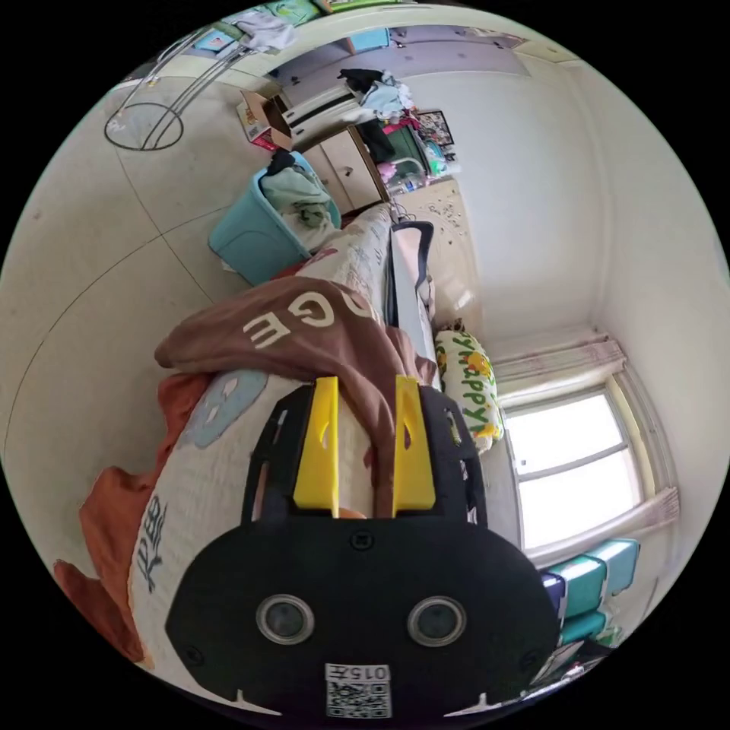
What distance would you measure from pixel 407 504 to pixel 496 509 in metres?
2.305

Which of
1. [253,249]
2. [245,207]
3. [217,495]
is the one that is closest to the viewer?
[217,495]

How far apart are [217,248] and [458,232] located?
2078 millimetres

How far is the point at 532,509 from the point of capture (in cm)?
151.9

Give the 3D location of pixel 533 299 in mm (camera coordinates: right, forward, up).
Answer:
(2116, 2161, 929)

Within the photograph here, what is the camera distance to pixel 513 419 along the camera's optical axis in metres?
2.250

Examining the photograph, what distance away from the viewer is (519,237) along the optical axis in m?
1.683

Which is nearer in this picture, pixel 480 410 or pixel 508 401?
pixel 480 410

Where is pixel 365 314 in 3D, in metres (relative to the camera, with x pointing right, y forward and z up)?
(-0.003, 0.267, 0.074)

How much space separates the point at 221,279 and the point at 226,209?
369 millimetres

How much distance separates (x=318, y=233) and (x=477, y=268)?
199.8 cm

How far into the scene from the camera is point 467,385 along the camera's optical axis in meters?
1.743

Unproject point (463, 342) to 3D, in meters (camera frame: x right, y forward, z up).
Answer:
(0.916, 1.927, 0.289)

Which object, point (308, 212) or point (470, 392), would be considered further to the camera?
point (470, 392)

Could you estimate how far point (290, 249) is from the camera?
0.620m

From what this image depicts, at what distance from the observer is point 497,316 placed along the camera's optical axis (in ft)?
7.953

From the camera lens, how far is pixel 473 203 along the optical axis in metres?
1.538

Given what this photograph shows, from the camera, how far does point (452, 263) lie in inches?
78.01

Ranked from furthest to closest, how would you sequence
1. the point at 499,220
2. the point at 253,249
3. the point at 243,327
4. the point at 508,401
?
the point at 508,401 > the point at 499,220 > the point at 253,249 > the point at 243,327

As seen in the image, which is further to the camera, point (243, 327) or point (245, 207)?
point (245, 207)

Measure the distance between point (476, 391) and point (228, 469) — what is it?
1.894 meters

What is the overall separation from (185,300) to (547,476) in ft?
10.021

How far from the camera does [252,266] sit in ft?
2.191
